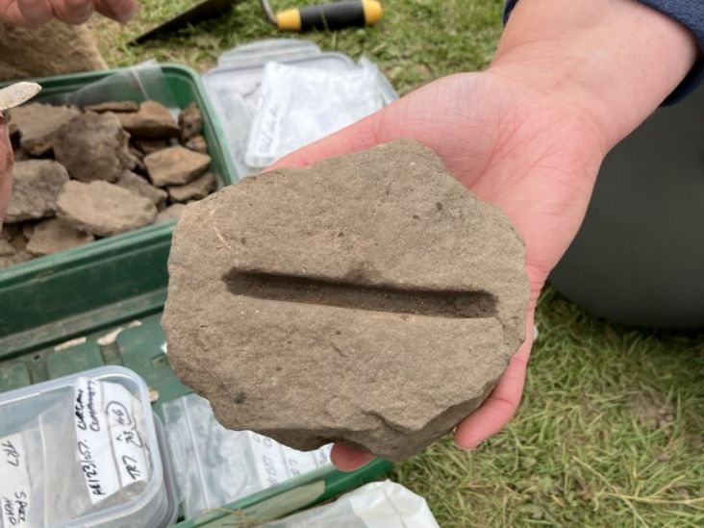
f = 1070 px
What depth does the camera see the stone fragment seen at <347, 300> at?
41.2 centimeters

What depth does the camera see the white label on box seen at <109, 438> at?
47.3 centimeters

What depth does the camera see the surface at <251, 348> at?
38.7 centimeters

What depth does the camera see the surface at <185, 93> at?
66.4 centimeters

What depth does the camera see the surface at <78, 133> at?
59.7 centimeters

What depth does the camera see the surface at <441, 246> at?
40.7 centimeters

